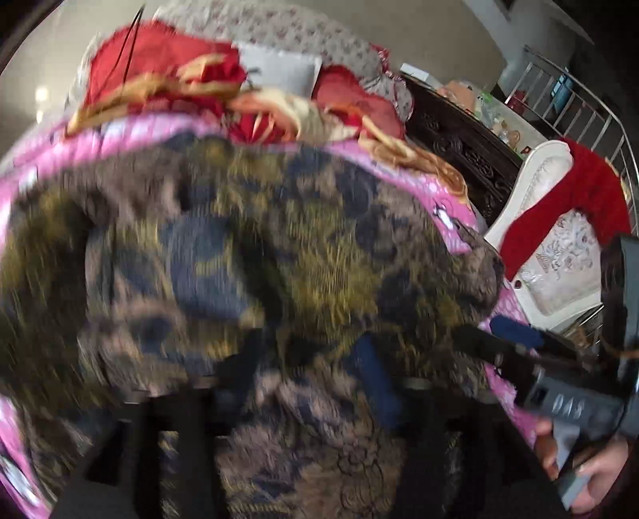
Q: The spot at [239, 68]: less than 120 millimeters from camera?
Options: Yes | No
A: No
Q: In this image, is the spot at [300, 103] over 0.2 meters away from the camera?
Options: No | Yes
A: Yes
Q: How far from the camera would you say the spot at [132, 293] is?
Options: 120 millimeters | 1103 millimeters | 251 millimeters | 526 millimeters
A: 120 millimeters
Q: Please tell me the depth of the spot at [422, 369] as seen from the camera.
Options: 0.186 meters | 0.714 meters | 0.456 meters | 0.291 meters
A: 0.186 meters
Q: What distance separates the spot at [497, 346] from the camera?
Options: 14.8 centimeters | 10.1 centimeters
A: 10.1 centimeters
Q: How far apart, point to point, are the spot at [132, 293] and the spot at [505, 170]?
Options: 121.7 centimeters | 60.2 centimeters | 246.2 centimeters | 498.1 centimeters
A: 121.7 centimeters
